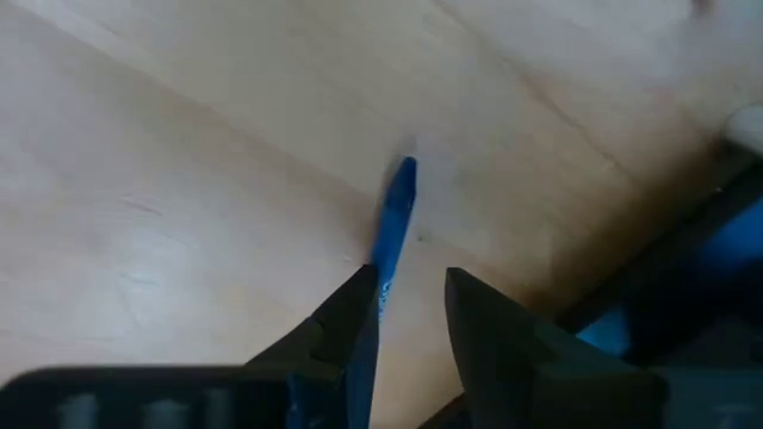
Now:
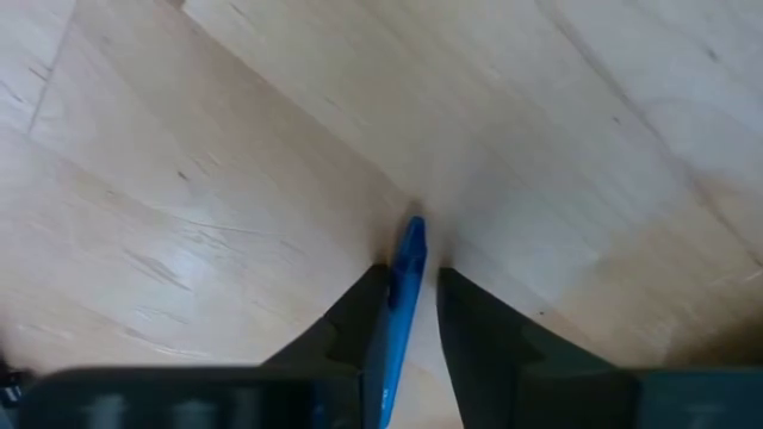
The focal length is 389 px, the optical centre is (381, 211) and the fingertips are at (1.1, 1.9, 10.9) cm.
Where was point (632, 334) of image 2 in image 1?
[515, 247]
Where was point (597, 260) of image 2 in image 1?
[459, 174]
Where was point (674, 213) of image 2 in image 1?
[514, 113]
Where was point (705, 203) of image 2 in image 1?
[538, 96]
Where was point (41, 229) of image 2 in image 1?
out of view
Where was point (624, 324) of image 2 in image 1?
[505, 238]
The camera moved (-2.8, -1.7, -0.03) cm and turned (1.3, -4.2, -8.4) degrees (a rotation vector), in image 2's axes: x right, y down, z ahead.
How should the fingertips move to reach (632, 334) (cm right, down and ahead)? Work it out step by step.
Same point in image 1: (515, 247)
Lens distortion: small
With the camera's turn undone = (515, 247) rotated by (-1.3, 4.2, 8.4) degrees = (540, 279)
Disparity in x = 540 - 632 = -92 px
Pixels from centre = 540 - 381 = 159 px
Depth = (focal length * move right - pixels from centre * move ahead) / disparity = (389 * (-2.8) - 159 * (-0.03)) / (-92) = (-1089.2 - (-4.77)) / (-92) = -1084.43 / (-92) = 11.8 cm
Right of the camera = (x - centre x) * depth / focal length = (632 - 381) * 11.8 / 389 = 7.6 cm
Down from the camera = (y - centre y) * depth / focal length = (334 - 211) * 11.8 / 389 = 3.7 cm
From the fingertips = (right, down, depth) - fingertips = (7.6, 3.7, 11.8) - (1.1, 1.9, 10.9) = (6.5, 1.8, 0.9) cm
If I closed now, would that point be between the fingertips? no
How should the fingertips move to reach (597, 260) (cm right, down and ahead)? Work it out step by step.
Same point in image 1: (459, 174)
Lens distortion: small
With the camera's turn undone = (459, 174) rotated by (-1.3, 4.2, 8.4) degrees = (493, 196)
Disparity in x = 493 - 597 = -104 px
Pixels from centre = 493 - 381 = 112 px
Depth = (focal length * move right - pixels from centre * move ahead) / disparity = (389 * (-2.8) - 112 * (-0.03)) / (-104) = (-1089.2 - (-3.36)) / (-104) = -1085.84 / (-104) = 10.4 cm
Right of the camera = (x - centre x) * depth / focal length = (597 - 381) * 10.4 / 389 = 5.8 cm
Down from the camera = (y - centre y) * depth / focal length = (260 - 211) * 10.4 / 389 = 1.3 cm
From the fingertips = (right, down, depth) - fingertips = (5.8, 1.3, 10.4) - (1.1, 1.9, 10.9) = (4.7, -0.6, -0.5) cm
If I closed now, would that point be between the fingertips? maybe
